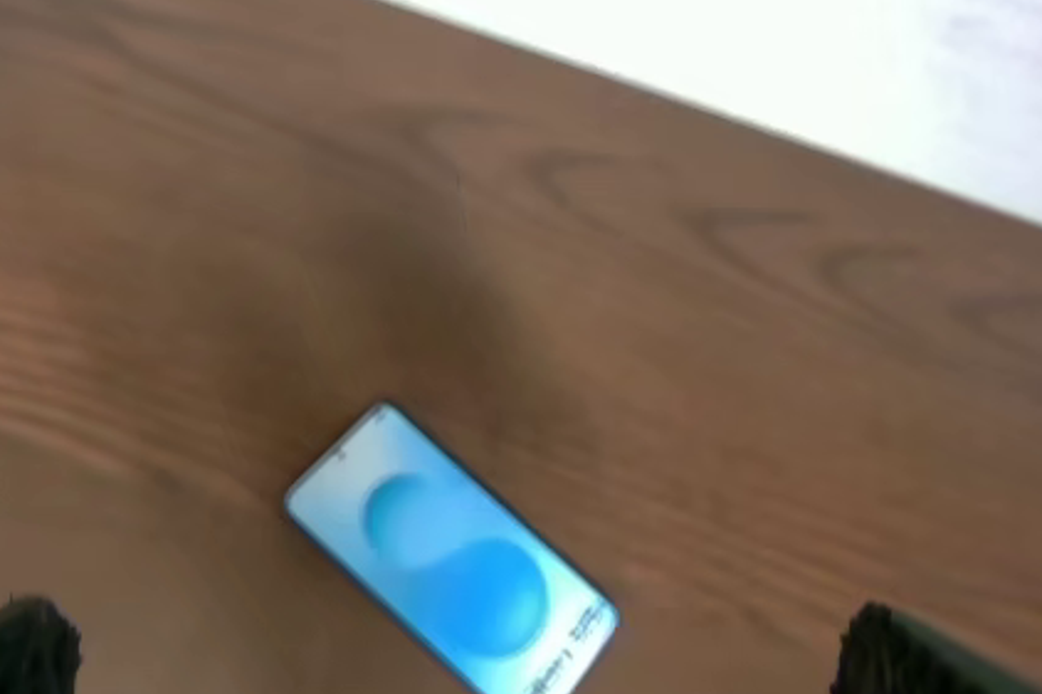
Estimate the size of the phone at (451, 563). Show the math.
Real size ≈ 15.8 cm
Edge pixels: (329, 451), (578, 680)
Size in pixels = √((578 - 329)² + (680 - 451)²) = 338 px
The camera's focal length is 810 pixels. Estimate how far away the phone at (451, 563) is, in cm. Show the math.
Depth = focal length · real size / size in pixels = 810 · 15.8 / 338 = 37.9 cm
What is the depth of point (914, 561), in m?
0.45
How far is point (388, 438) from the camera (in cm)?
39.5
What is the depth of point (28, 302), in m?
0.39
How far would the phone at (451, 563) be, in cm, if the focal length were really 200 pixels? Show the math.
Depth = focal length · real size / size in pixels = 200 · 15.8 / 338 = 9.3 cm
